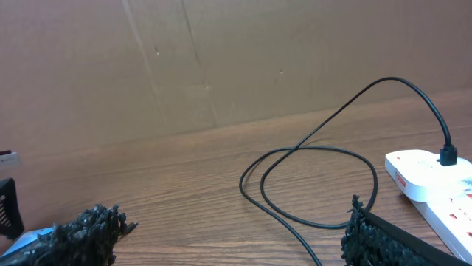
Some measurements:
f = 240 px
the black plug at pixel (448, 154) along-axis offset from the fingertips: 15.2 centimeters
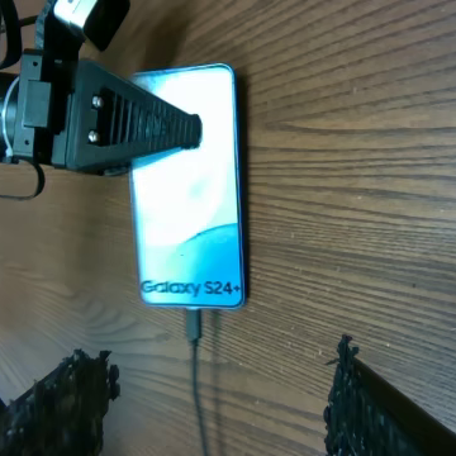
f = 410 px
the phone at pixel (185, 181) along-axis offset from the fingertips: 18.8 centimeters
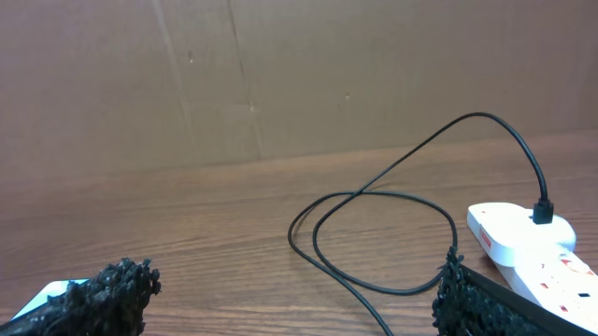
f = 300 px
the black plug at pixel (543, 206) along-axis offset from the fingertips: 15.7 centimeters
